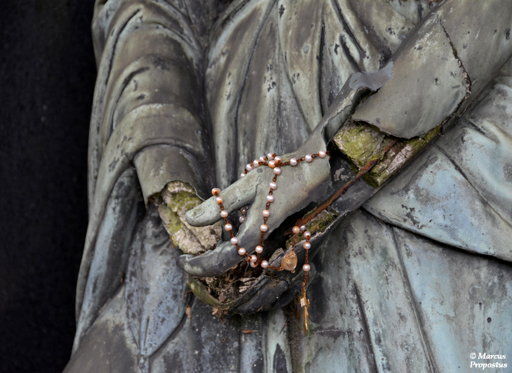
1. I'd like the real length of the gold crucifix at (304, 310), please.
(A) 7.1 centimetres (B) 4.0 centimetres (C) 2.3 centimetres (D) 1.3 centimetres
B
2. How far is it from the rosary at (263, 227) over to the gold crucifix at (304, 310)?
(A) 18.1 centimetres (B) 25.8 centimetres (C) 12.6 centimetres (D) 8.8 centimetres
D
